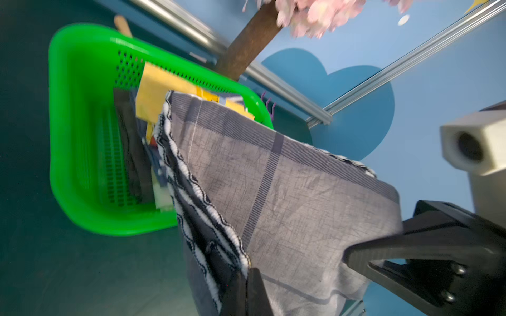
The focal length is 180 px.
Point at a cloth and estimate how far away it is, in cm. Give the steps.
Pixel: (137, 166)
Edges: (124, 90), (143, 203)
Size in the image = sqrt((143 - 124)^2 + (203 - 90)^2) = 115 px
Physical size ≈ 17.8 cm
Depth = focal length * physical size / size in the image = 180 * 17.8 / 115 = 27.9 cm
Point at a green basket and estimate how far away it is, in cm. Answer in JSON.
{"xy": [97, 60], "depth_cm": 24.3}
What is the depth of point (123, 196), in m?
0.27
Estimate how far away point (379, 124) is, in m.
0.66
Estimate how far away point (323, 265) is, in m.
0.13
